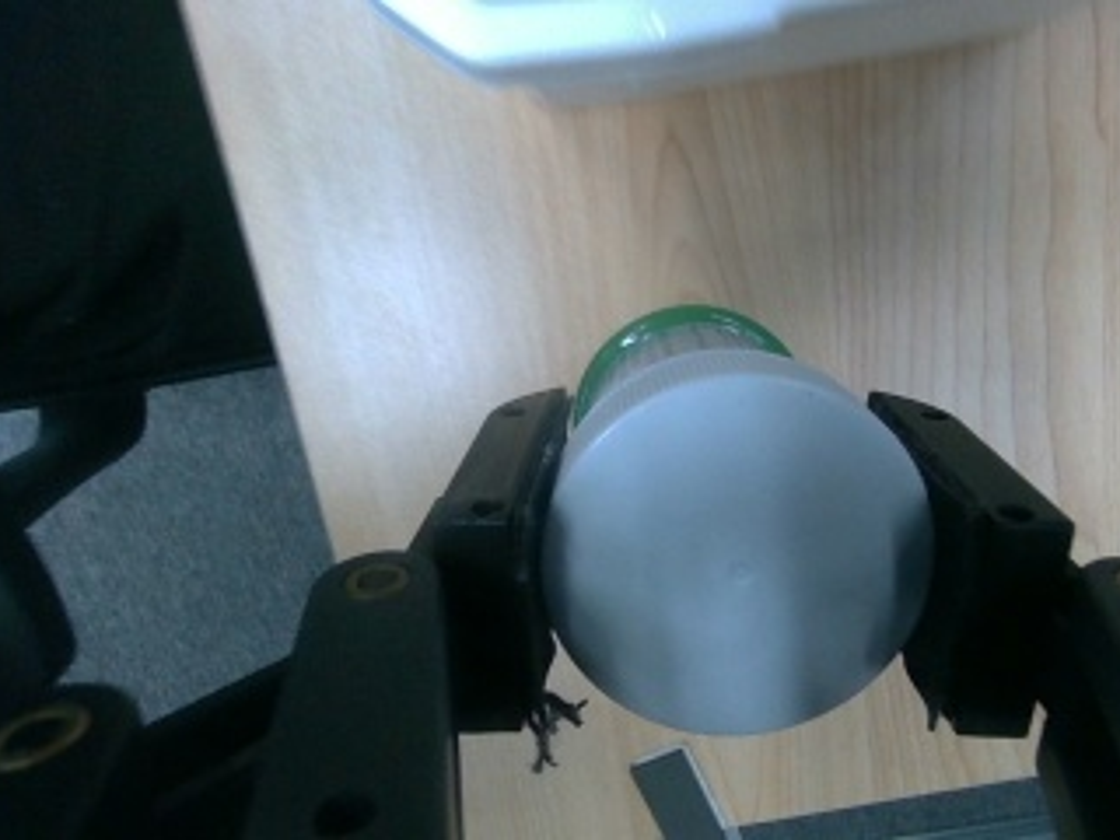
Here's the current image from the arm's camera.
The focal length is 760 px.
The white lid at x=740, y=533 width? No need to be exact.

Roughly 4 centimetres.

